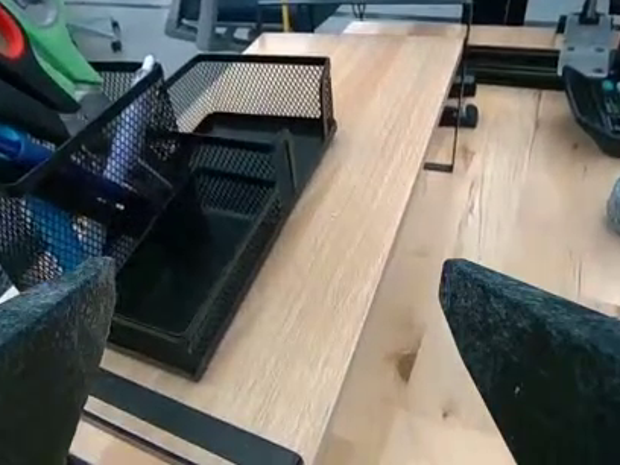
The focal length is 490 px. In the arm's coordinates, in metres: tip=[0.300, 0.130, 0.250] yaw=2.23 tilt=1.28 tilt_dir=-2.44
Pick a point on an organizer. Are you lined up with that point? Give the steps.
Organizer: at (228, 125)
Where the gripper would land if it went straight down: below the picture
Error right in the picture ≈ -0.035 m
Error up in the picture ≈ 0.264 m
Picture right, in the arm's axes = (cos(yaw), sin(yaw)) = (cos(2.23), sin(2.23)) = (-0.612, 0.790)
Picture up, in the arm's axes = (-sin(yaw), cos(yaw)) = (-0.790, -0.612)
Move = error right × picture right + error up × picture up = -0.035 × (-0.612, 0.790) + 0.264 × (-0.790, -0.612) = (-0.187, -0.189) m
Goal = tip + move = (0.300, 0.130) + (-0.187, -0.189) = (0.113, -0.059) m
Distance to move = √((-0.187)² + (-0.189)²) = 0.266 m
Lined up (within 0.02 m)? 0.266 ≥ 0.02, so no
